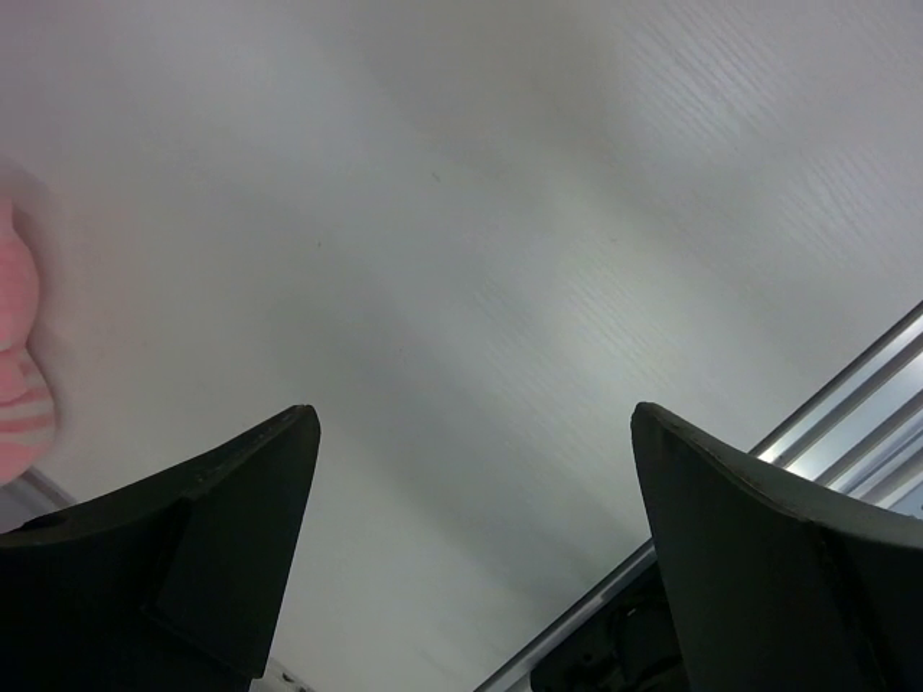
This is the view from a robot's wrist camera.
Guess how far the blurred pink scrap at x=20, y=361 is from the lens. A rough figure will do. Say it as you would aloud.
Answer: Thirty-five centimetres.
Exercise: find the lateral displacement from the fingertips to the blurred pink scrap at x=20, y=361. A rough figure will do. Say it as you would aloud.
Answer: Left twenty-eight centimetres.
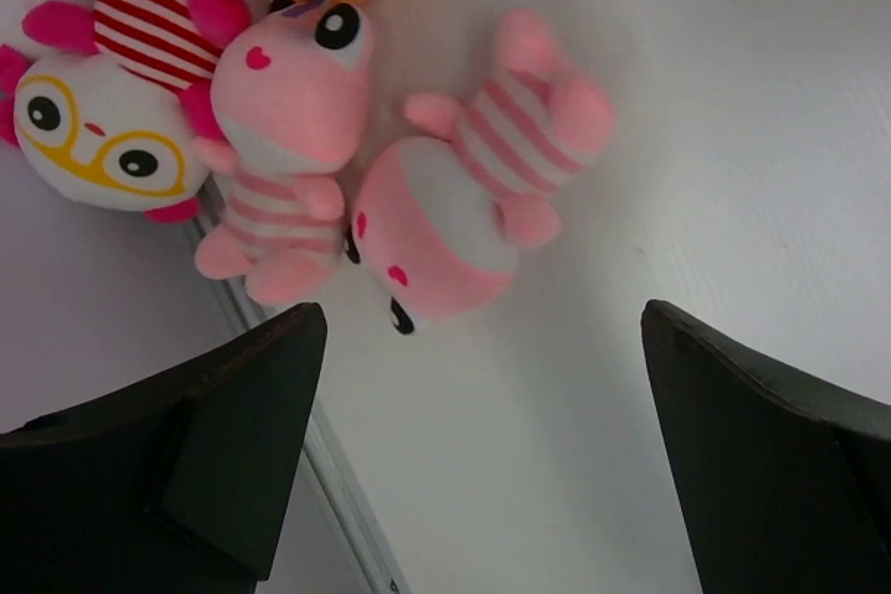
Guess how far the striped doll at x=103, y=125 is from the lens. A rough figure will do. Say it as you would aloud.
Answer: Thirty-six centimetres.
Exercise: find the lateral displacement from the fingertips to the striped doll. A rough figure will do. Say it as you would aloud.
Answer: Left twenty-four centimetres.
